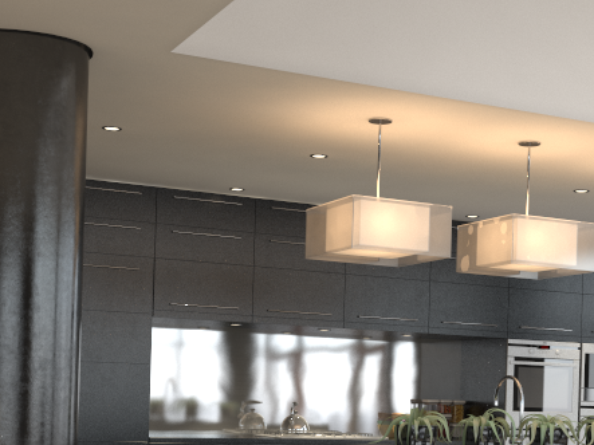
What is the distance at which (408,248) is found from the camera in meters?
5.74

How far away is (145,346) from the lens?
8048 mm

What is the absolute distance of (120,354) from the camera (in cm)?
797

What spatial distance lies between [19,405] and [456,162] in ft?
10.8

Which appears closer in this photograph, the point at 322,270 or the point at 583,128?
the point at 583,128

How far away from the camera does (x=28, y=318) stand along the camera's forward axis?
4.74 metres

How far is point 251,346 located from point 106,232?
1.63 metres

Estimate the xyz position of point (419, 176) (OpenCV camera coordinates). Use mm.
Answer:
(764, -284, 7487)

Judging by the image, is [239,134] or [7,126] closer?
[7,126]

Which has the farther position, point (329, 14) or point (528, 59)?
point (528, 59)

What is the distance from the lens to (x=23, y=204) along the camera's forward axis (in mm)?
4796

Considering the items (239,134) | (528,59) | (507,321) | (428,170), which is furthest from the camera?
(507,321)

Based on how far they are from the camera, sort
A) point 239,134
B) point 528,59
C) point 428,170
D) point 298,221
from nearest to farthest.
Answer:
1. point 528,59
2. point 239,134
3. point 428,170
4. point 298,221

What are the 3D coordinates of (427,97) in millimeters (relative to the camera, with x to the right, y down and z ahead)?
(604, -571, 5587)

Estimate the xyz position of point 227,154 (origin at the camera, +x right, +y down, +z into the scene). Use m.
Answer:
(-0.40, -0.38, 7.09)

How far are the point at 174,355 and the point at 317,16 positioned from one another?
13.4 feet

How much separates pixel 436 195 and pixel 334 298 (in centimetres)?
113

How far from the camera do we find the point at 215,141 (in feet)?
22.1

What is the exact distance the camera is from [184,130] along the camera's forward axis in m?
6.51

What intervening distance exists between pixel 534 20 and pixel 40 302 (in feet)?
8.94

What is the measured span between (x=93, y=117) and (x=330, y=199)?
2532 mm

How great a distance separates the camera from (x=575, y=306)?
9.51m

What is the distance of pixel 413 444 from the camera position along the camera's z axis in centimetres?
555
